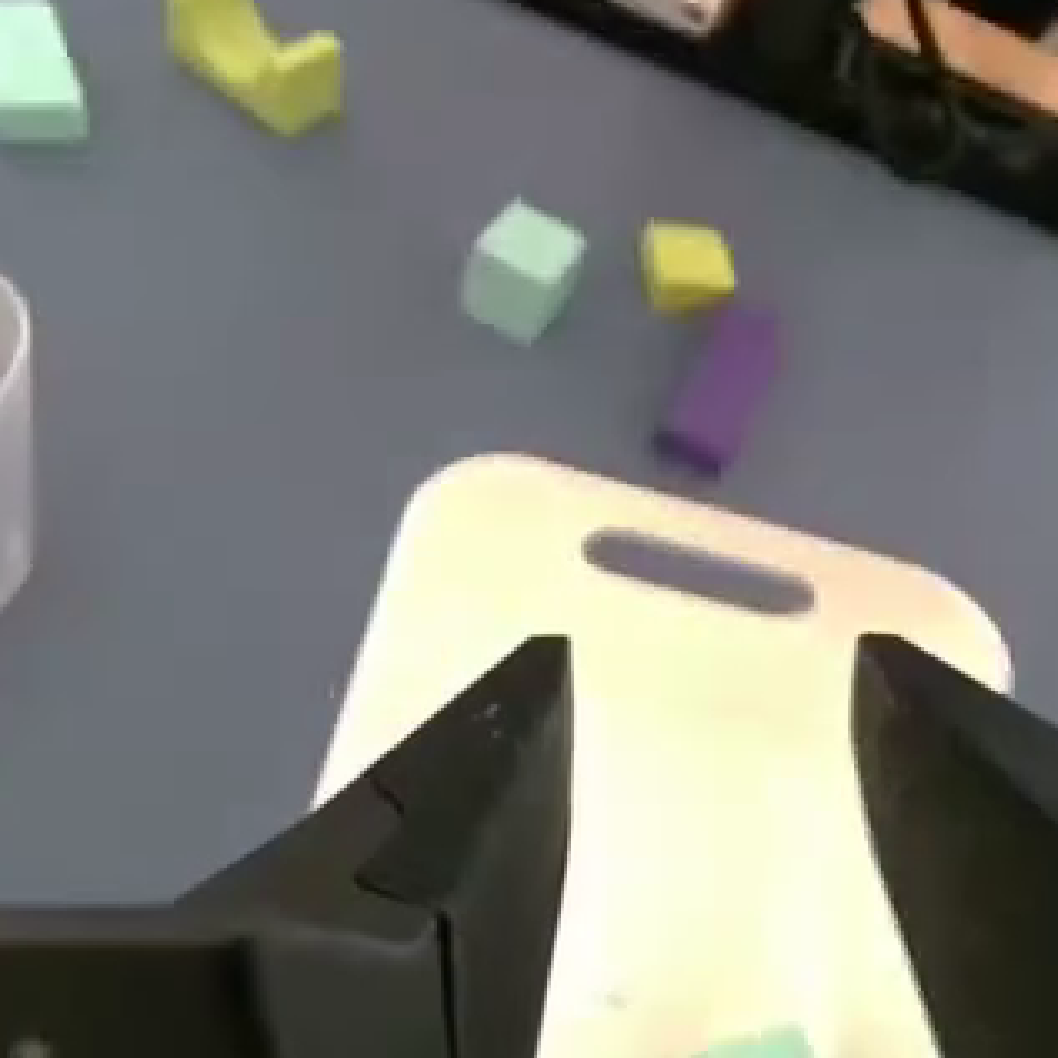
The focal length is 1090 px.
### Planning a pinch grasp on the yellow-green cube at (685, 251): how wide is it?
~3.3 cm

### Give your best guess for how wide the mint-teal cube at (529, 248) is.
~3.5 cm

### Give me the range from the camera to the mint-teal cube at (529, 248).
~35.3 cm

